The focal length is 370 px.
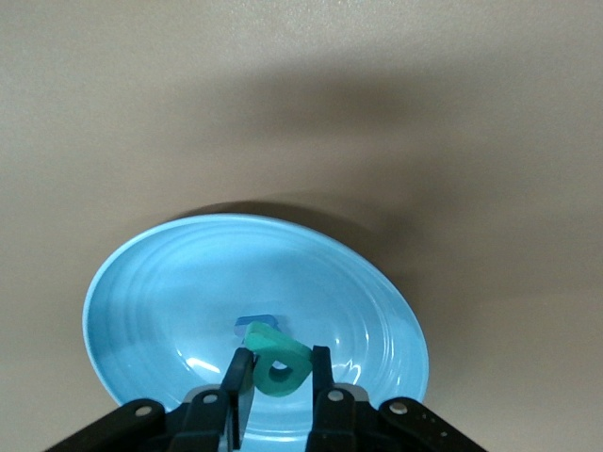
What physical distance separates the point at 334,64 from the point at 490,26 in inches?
2.51

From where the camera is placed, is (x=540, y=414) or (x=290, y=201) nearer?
(x=290, y=201)

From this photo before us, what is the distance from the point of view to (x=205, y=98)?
6.64 inches

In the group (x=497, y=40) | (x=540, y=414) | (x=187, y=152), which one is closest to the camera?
(x=497, y=40)

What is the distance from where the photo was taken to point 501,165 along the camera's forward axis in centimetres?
17.0

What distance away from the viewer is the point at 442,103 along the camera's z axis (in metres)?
0.160

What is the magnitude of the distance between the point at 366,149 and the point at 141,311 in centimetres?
16.2

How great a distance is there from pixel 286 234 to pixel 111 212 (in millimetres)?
100

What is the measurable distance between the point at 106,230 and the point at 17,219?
2.09 inches

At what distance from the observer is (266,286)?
0.676 feet

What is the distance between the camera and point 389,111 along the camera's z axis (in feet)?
0.538

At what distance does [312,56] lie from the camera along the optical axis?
15.7 cm

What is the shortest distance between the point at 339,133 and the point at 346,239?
5.6 cm

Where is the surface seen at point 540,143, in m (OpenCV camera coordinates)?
(0.107, -0.039, 0.164)

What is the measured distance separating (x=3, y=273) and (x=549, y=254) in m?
0.317

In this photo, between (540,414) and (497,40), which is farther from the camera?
(540,414)

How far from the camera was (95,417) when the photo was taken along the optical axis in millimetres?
280

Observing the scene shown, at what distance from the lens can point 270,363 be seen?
0.151 metres

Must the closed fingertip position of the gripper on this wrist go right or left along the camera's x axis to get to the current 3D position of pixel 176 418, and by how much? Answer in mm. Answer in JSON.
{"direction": "left", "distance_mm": 29}

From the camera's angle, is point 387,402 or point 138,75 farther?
point 138,75

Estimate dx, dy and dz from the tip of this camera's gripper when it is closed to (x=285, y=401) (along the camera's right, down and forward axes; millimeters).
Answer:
(-3, 54, 82)

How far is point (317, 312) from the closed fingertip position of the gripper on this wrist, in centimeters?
5.0

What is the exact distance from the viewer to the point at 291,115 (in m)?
0.169

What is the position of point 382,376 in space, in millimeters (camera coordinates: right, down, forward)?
(47, 88, 218)

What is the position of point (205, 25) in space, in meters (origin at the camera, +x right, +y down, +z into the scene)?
(-0.042, -0.088, 0.155)

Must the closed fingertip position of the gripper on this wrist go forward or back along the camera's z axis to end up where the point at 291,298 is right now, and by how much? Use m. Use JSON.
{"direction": "forward", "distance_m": 0.044}

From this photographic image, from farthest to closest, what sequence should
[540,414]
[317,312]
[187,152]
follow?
[540,414]
[317,312]
[187,152]
